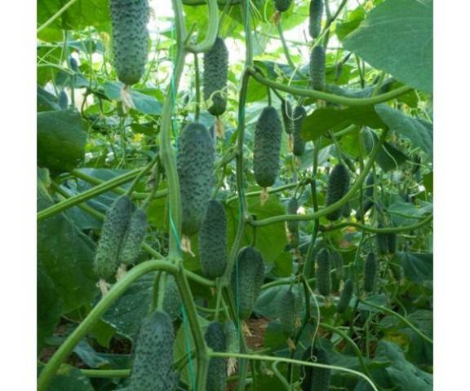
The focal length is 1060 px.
| the green stem at (331,96) vs the bumpy cucumber at (195,175) bigger | the green stem |
| the bumpy cucumber at (195,175) vs the green stem at (331,96) nearer camera | the bumpy cucumber |
| width of the bumpy cucumber at (195,175) in scene | 3.1 cm |
